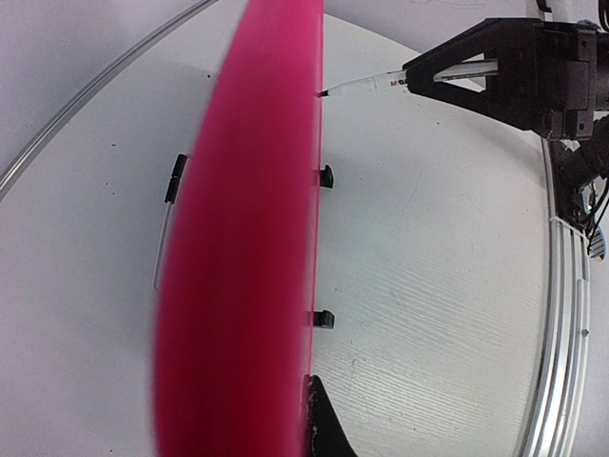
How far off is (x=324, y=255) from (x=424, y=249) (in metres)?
0.12

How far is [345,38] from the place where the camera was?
527mm

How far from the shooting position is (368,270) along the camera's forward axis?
331 mm

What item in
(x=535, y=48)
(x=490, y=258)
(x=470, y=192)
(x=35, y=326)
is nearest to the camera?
(x=535, y=48)

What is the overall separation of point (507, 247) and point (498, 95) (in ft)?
0.96

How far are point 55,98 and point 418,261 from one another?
21.58 inches

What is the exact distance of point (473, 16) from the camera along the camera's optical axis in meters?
0.46

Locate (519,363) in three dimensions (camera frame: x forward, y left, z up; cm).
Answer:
(30.2, -26.9, -17.0)

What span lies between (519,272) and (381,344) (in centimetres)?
22.7

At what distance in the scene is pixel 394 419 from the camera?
0.27 m

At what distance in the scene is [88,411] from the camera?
22.6 centimetres

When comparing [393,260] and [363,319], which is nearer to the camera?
[363,319]

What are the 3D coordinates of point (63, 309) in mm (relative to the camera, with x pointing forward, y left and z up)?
(263, 237, -89)

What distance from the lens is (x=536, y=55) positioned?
0.420 ft

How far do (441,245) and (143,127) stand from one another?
400 mm

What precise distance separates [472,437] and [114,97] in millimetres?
625

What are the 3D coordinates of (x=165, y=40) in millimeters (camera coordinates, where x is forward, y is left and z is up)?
(467, 226, 314)

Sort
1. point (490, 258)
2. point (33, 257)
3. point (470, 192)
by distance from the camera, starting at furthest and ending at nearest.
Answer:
point (470, 192) → point (490, 258) → point (33, 257)

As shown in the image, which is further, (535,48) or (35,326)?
(35,326)

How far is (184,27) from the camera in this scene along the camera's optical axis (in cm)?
49.1

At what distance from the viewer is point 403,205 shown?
14.78 inches

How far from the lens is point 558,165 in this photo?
454 millimetres

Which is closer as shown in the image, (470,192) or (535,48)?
(535,48)
